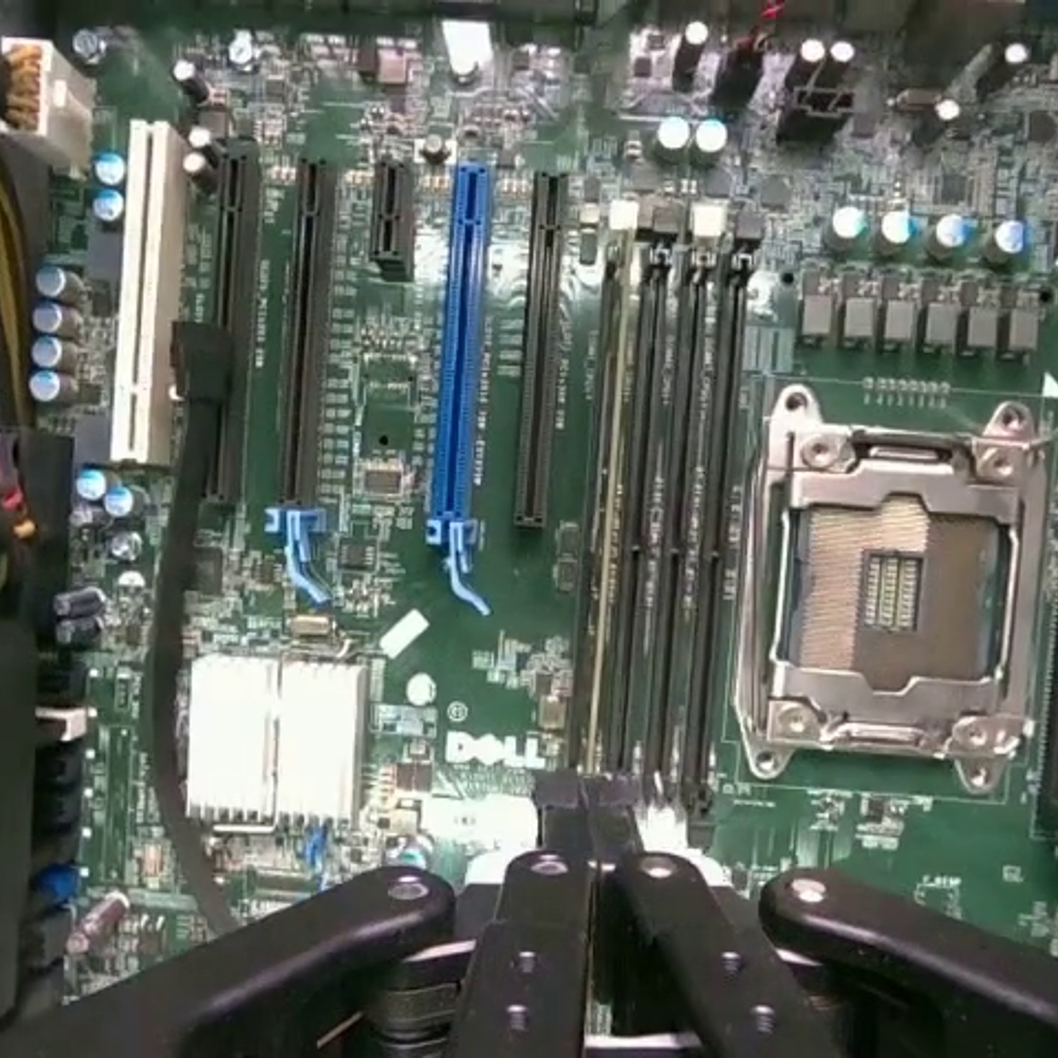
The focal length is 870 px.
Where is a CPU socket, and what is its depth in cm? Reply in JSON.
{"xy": [893, 541], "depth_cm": 22.6}
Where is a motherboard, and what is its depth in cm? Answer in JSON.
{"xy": [677, 351], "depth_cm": 22.7}
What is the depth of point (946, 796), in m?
0.231
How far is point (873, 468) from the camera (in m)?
0.223
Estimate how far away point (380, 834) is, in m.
0.236
